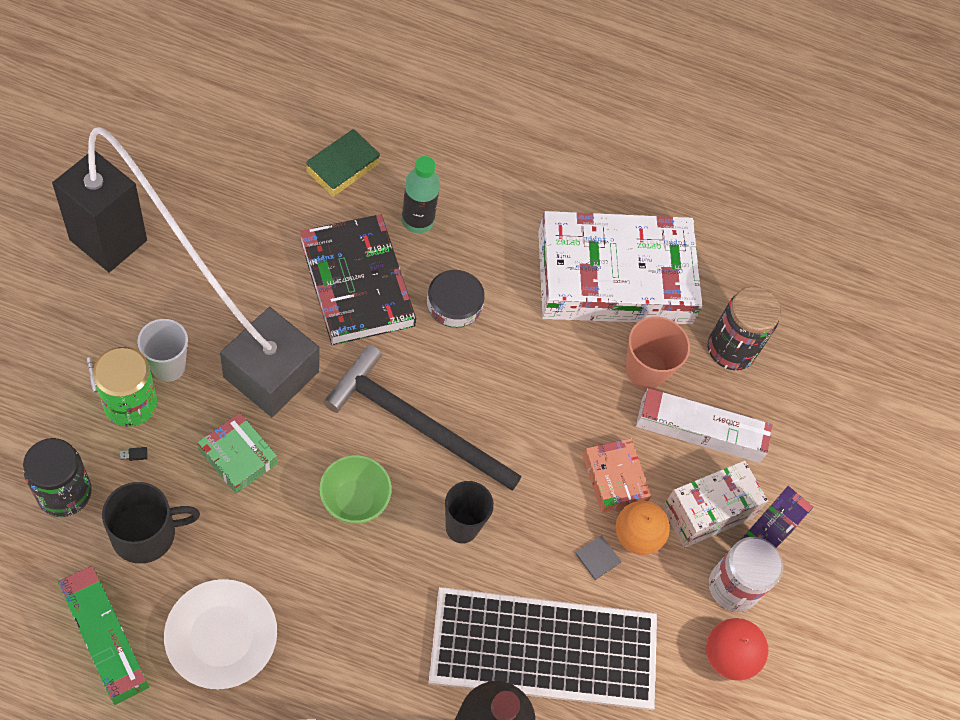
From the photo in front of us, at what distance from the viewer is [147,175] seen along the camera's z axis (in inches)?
80.97

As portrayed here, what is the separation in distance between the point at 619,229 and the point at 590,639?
2.068ft

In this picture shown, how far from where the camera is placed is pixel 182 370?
74.76 inches

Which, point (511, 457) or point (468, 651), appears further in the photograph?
point (511, 457)

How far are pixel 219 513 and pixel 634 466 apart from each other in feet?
1.921

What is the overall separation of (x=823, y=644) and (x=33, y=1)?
159.1 centimetres

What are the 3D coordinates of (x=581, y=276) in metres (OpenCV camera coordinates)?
(0.152, -0.125, 1.994)

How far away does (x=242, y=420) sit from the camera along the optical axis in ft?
6.105

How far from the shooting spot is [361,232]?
202.4cm

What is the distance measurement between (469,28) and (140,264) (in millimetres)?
700

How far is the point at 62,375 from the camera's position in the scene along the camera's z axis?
6.208ft

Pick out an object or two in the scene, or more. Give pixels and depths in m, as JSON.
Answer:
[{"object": "mug", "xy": [142, 521], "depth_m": 1.806}]

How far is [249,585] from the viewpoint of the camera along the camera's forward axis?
1788mm

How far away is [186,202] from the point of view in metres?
2.043

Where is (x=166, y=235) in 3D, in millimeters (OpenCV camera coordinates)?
(-474, -188, 2013)

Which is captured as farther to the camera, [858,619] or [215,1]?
[215,1]

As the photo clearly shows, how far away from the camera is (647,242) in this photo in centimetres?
203.4

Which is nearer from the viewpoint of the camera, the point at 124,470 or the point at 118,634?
the point at 118,634
